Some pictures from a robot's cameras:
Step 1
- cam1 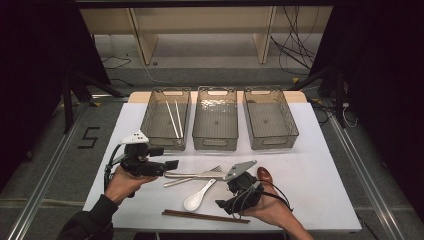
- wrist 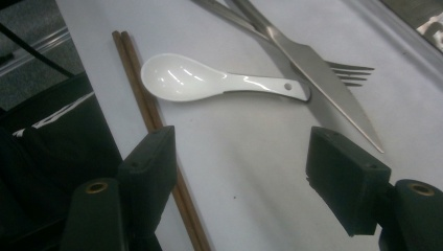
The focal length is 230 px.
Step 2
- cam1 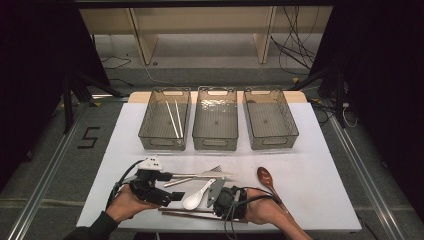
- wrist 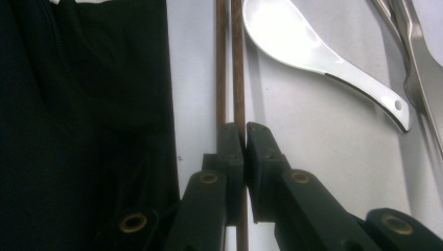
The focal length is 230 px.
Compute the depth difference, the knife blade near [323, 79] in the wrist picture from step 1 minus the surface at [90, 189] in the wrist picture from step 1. The depth of the knife blade near [323, 79] in the wrist picture from step 1 minus the depth of the surface at [90, 189] in the wrist picture from step 1 comes out to 102 millimetres.
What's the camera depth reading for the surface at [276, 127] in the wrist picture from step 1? The picture puts the surface at [276, 127] in the wrist picture from step 1 at a depth of 178 millimetres.
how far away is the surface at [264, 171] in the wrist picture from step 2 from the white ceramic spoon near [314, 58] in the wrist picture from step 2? The vector from the white ceramic spoon near [314, 58] in the wrist picture from step 2 to the surface at [264, 171] in the wrist picture from step 2 has a length of 102 millimetres.
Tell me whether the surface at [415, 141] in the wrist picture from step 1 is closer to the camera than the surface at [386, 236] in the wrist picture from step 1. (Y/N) N
